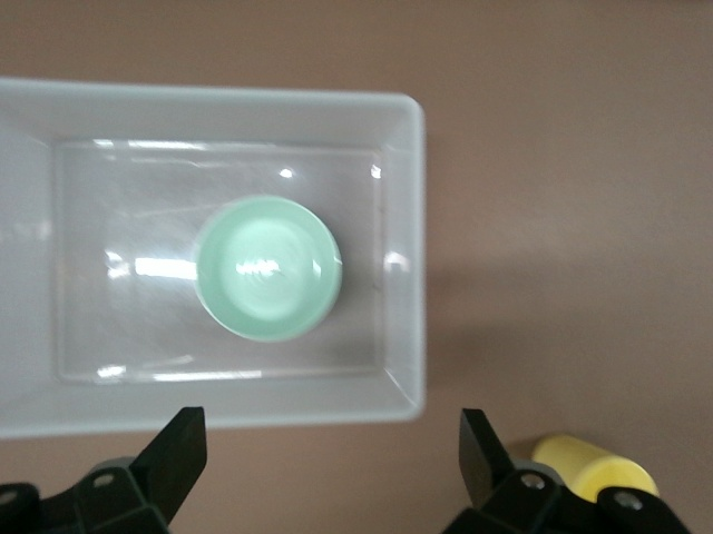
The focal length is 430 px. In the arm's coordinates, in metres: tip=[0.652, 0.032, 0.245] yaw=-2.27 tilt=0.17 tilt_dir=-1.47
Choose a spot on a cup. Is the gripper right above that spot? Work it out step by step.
Cup: pixel (589, 464)
Where the gripper would land: (318, 347)
Offset right in the image ≈ 0.219 m
Offset up in the image ≈ -0.093 m
Image right, in the arm's axes = (cos(yaw), sin(yaw)) = (cos(-2.27), sin(-2.27)) = (-0.644, -0.765)
Image up, in the arm's axes = (-sin(yaw), cos(yaw)) = (0.765, -0.644)
Move = offset right * image right + offset up * image up = 0.219 * (-0.644, -0.765) + (-0.093) * (0.765, -0.644) = (-0.212, -0.108) m
Target = tip + move = (0.652, 0.032) + (-0.212, -0.108) = (0.440, -0.076) m
Distance to move = sqrt((-0.212)^2 + (-0.108)^2) = 0.238 m
Lined up (within 0.02 m)? 0.238 >= 0.02, so no
